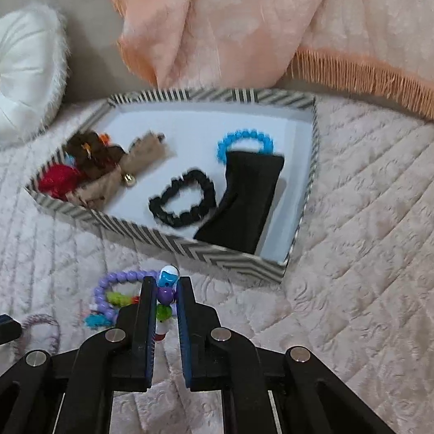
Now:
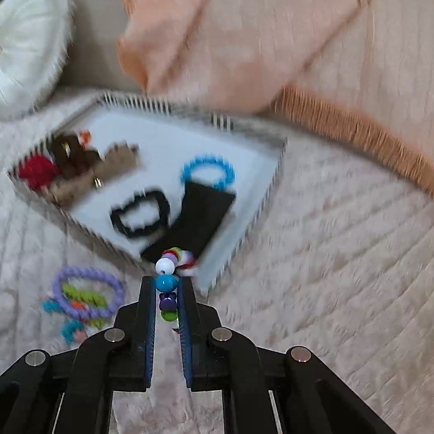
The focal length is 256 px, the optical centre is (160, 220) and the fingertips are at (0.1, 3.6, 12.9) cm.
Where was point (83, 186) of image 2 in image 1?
[111, 184]
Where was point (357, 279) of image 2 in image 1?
[423, 222]
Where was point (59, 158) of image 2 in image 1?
[81, 160]
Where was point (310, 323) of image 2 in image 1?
[393, 278]
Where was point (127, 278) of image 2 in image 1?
[182, 270]
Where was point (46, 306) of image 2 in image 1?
[90, 321]
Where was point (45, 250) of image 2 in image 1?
[80, 260]
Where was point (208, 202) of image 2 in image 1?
[259, 168]
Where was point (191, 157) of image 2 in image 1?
[223, 135]
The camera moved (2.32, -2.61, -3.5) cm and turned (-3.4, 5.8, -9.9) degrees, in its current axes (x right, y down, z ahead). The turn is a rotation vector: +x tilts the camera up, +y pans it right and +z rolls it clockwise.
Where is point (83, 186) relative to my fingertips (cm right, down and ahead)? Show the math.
In image 1: (111, 184)
Lens distortion: small
Without the rotation = (111, 184) rotated by (3.4, -5.8, 9.9) degrees = (92, 157)
Parallax in y = 157 - 186 = -29 px
Pixels from centre = 157 - 220 = -63 px
Depth = (focal length * move down - pixels from centre * move ahead) / parallax = (256 * (-2.61) - (-63) * (-3.5)) / (-29) = (-668.16 - 220.5) / (-29) = -888.66 / (-29) = 30.6 cm
Right of the camera: about -9.6 cm
Down from the camera: about -4.2 cm
From the fingertips = (right, down, depth) - fingertips = (-9.6, -4.2, 30.6) - (0.1, 3.6, 12.9) = (-9.7, -7.8, 17.7) cm
Between the fingers? no
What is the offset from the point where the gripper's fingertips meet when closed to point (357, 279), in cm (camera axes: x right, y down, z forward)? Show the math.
In image 1: (423, 222)
Lens distortion: too large to triangulate
Depth by eye: about 20.5 cm
Right of the camera: about 20.7 cm
Down from the camera: about 6.2 cm
From the fingertips = (right, down, depth) - fingertips = (20.7, 6.2, 20.5) - (0.1, 3.6, 12.9) = (20.6, 2.6, 7.6) cm
Between the fingers? no
